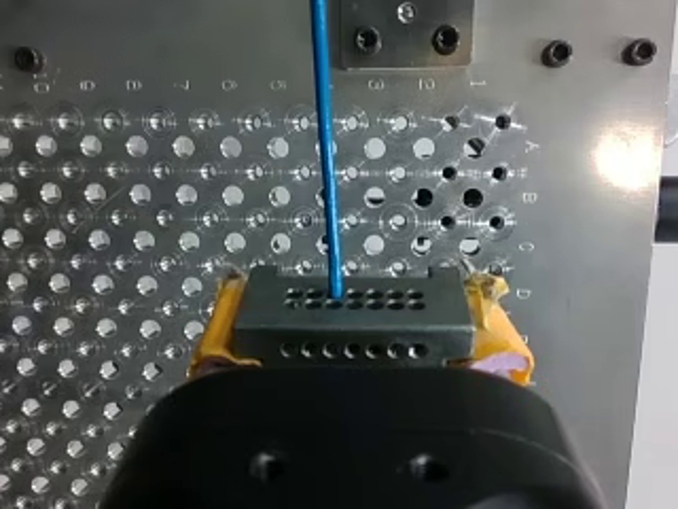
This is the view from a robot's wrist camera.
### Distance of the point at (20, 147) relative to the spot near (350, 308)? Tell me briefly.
Around 22.4 cm, point to point.

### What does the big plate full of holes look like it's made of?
It looks like it's made of metal.

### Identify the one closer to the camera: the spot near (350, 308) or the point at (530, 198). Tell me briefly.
Going with the spot near (350, 308).

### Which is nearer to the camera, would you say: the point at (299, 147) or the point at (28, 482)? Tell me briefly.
The nearer one is the point at (299, 147).

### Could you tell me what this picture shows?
It shows a close view from a gripper of a dark block with small holes, with a blue cable running down to it, in front of a shiny metal plate covered in holes.

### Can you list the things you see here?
I can see a metal plate with rows of holes, a blue cable, a dark grey connector-like block with small holes, orange-yellow tape or film on its sides, several dark bolts, and a black part of the gripper in front.

